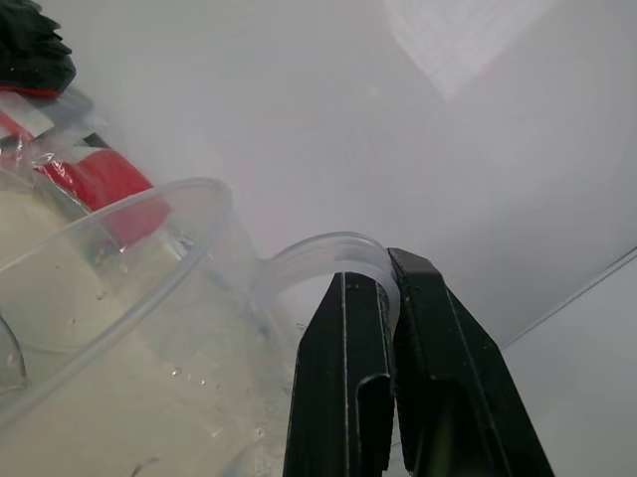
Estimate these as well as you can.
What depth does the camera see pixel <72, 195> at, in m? Somewhere near 0.435 meters.
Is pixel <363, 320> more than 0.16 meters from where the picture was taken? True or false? False.
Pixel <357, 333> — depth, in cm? Pixel <357, 333> sits about 6.5 centimeters away.
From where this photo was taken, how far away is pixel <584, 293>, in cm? It's 67.1 centimeters away.
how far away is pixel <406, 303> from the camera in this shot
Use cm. Its depth is about 7.3 centimeters.
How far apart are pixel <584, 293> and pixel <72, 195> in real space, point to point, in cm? roughly 78.2 centimeters
